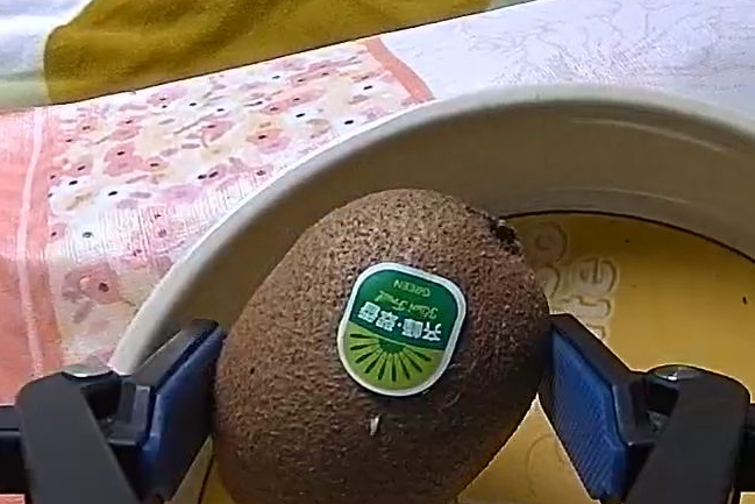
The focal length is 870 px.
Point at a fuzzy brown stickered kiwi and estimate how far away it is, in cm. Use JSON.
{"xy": [380, 364], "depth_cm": 12.2}
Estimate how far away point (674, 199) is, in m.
0.191
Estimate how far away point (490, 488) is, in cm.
16.9
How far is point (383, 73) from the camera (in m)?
0.255
